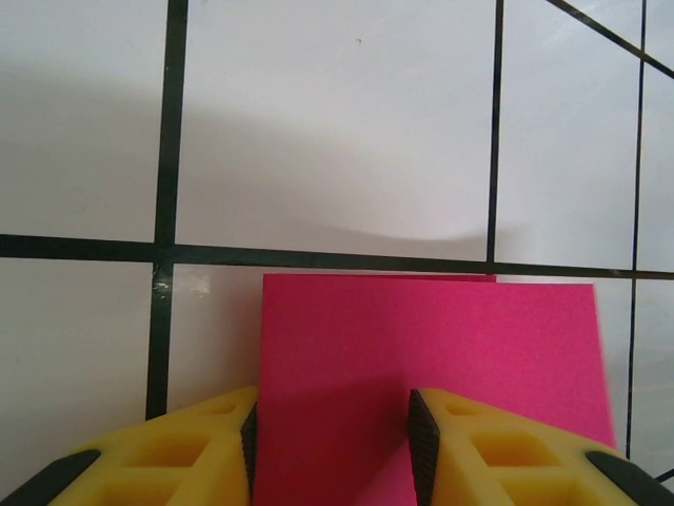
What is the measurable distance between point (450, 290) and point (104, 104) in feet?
0.271

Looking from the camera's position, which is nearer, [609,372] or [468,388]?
[468,388]

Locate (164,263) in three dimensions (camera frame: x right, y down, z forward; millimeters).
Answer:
(-35, 2, 84)

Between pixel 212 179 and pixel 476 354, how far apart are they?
2.87 inches

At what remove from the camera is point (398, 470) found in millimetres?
89

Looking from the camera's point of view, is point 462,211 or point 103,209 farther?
point 462,211

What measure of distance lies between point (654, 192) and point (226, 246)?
208 mm

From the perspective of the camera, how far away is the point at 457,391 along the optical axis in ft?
0.316

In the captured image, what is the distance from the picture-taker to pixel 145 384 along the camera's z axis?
0.083 m

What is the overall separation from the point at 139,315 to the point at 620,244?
19.2cm

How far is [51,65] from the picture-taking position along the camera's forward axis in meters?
0.074

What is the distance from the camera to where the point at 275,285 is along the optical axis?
0.278ft

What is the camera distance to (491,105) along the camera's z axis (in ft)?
0.443

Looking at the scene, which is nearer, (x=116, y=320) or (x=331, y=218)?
(x=116, y=320)

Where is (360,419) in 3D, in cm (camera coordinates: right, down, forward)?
(0.5, 3.4, 8.7)

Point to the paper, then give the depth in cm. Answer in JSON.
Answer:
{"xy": [421, 348], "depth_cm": 9.5}

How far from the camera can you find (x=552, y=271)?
154mm

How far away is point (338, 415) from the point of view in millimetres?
86
